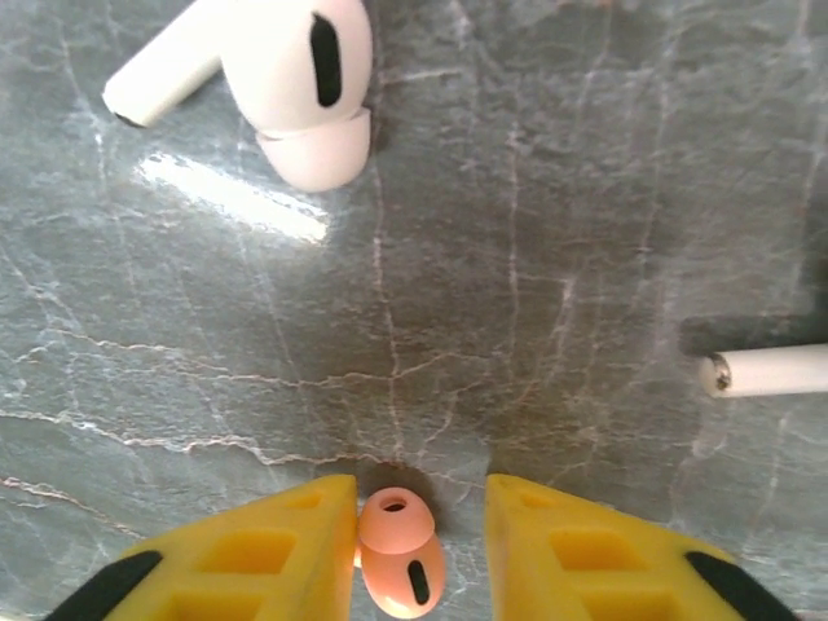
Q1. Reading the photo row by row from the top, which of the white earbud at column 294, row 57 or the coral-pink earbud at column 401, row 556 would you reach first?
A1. The white earbud.

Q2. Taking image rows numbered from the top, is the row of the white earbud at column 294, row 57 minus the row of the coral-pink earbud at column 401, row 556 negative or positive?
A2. Negative.

